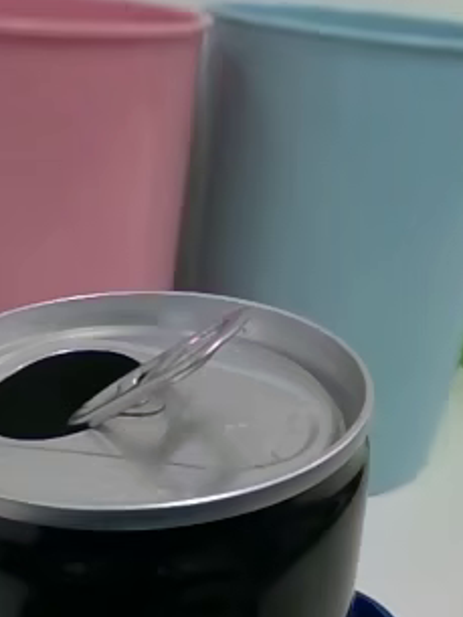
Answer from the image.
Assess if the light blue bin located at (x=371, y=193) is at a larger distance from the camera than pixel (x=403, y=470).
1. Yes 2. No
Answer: 2.
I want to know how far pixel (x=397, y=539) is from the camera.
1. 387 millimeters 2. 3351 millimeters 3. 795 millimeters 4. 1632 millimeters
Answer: 1.
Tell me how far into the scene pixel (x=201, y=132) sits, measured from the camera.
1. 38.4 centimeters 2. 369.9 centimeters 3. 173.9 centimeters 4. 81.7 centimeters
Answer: 1.
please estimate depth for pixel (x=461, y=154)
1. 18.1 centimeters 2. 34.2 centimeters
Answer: 2.
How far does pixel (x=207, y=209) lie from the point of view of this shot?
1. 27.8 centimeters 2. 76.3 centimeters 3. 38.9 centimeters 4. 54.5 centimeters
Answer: 3.
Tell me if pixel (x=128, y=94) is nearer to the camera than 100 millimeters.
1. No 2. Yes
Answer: 1.
